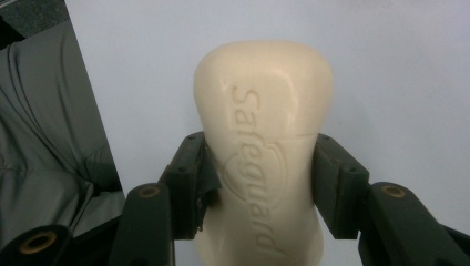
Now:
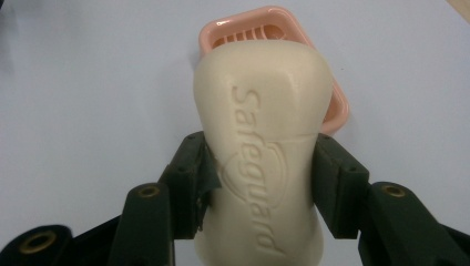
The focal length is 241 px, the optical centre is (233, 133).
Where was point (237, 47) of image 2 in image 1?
moved
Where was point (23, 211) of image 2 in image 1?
[158, 33]
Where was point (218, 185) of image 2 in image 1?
moved
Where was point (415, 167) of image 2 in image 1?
out of view
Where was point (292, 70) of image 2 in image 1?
moved
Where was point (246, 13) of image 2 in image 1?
out of view
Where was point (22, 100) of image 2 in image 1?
out of view
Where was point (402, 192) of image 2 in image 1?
on the gripper
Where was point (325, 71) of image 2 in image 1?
moved
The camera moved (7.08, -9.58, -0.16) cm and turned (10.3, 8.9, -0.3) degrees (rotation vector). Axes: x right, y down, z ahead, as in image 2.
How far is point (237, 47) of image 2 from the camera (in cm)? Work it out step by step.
Match in image 1: it moved, so can't triangulate
Depth ≈ 8.4 cm
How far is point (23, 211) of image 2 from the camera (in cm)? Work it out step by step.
Match in image 1: (158, 33)
Lens distortion: small
With the camera's turn undone = (158, 33) rotated by (-10.3, -8.9, 0.3) degrees = (121, 76)
Disparity in y = 76 − 211 = -135 px
Pixels from centre = 76 − 133 = -57 px
Depth = (focal length × move down − pixels from centre × move ahead) / disparity = (241 × (-9.58) − (-57) × (-0.16)) / (-135) = (-2308.78 − 9.12) / (-135) = -2317.9 / (-135) = 17.2 cm
